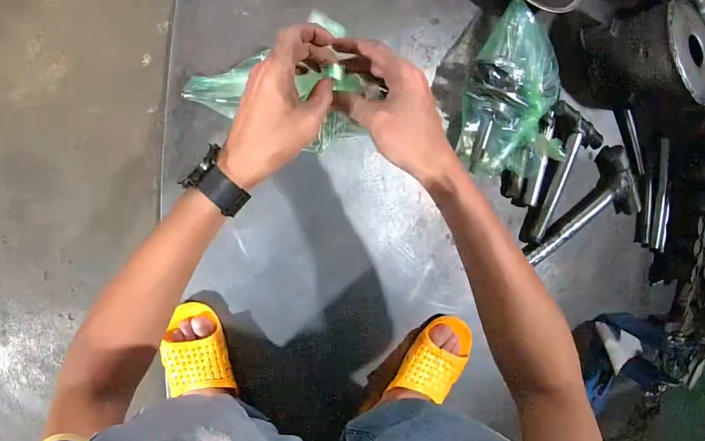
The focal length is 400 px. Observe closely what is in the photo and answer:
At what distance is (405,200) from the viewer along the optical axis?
0.534 metres

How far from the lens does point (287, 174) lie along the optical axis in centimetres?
49.6

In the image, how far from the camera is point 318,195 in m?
0.504

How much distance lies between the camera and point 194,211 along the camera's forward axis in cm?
27.3

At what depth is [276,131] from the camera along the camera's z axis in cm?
28.4

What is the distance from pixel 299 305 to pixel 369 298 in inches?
3.69

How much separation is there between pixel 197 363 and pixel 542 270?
51.7 cm

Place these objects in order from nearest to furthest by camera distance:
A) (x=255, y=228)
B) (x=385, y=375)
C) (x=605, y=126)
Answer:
(x=255, y=228) < (x=385, y=375) < (x=605, y=126)

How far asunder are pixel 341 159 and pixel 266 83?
0.785 ft

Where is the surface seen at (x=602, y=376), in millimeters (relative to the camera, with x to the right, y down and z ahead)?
(495, 302, 616)

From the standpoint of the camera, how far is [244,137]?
11.06 inches

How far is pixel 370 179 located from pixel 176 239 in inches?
11.97

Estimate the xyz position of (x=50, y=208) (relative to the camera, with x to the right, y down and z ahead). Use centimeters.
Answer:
(-44.1, -1.0, 46.4)

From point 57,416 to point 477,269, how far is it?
36.3 centimetres

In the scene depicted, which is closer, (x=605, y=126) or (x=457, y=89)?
(x=457, y=89)

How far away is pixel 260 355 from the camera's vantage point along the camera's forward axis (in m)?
0.515

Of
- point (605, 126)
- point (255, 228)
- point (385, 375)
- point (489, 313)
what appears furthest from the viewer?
point (605, 126)

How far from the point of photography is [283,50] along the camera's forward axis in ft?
0.898

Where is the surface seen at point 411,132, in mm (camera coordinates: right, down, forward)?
(48, -69, 310)

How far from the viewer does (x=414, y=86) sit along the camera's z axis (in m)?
0.311

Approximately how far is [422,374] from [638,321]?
0.493 m

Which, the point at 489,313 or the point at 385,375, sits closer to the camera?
the point at 489,313
